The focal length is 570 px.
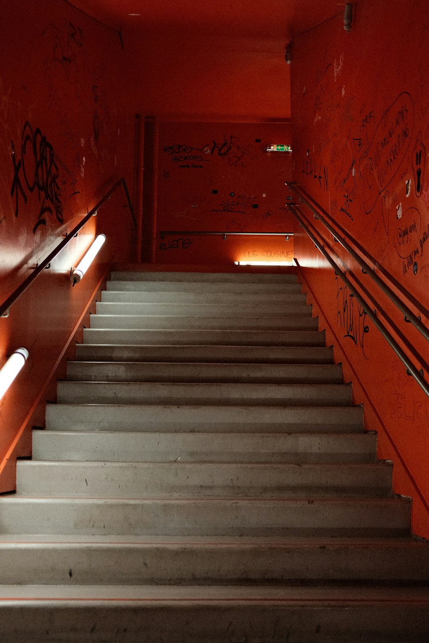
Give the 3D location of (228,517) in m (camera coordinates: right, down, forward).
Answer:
(0.07, 0.97, 2.79)

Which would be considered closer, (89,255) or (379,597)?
(379,597)

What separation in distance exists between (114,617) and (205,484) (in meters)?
0.88

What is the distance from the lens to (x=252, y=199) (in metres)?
8.05

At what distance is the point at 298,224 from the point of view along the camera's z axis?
562 centimetres

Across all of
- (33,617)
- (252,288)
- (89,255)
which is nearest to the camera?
(33,617)

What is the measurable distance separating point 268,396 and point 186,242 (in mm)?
4799

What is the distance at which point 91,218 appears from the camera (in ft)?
15.4

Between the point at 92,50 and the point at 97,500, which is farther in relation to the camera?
the point at 92,50

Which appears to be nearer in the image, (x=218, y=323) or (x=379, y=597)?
(x=379, y=597)

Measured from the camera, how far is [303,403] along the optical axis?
364cm

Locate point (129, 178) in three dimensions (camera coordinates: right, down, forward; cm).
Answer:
(-98, -165, 653)

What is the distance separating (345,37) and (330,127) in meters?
0.62

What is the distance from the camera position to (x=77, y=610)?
2268 mm

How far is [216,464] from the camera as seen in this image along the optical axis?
3037 mm

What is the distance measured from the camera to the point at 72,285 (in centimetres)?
404

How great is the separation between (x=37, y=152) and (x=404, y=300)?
2.21 m

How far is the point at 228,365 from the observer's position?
12.7 feet

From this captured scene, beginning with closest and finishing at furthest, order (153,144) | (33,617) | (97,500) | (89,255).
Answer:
(33,617) → (97,500) → (89,255) → (153,144)

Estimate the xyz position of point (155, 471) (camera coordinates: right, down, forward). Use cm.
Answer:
(-31, 80, 302)

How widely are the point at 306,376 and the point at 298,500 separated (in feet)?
3.90

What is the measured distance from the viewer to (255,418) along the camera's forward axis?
3.42 meters

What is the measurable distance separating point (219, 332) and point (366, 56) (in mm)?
2119
